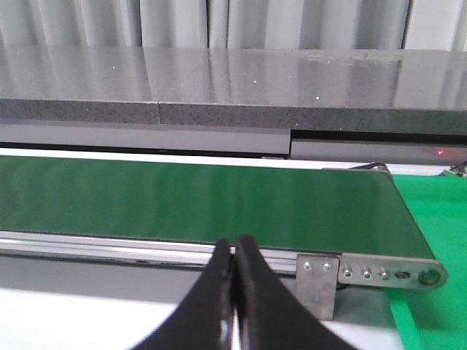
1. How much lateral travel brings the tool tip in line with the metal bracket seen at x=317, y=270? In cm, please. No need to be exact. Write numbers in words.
right by seven centimetres
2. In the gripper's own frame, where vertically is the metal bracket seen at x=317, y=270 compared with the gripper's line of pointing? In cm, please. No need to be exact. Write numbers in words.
down by eleven centimetres
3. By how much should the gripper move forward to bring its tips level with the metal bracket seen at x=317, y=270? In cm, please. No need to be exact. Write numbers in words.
fifteen centimetres
